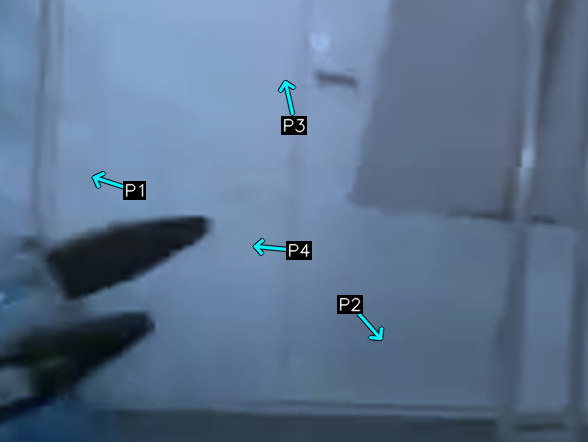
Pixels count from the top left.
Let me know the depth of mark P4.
Approx. 11.6 feet
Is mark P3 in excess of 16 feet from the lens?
No
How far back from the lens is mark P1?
Approx. 11.5 feet
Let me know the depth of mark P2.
Approx. 11.7 feet
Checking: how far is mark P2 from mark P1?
Approx. 3.6 feet
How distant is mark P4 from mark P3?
Approx. 1.9 feet
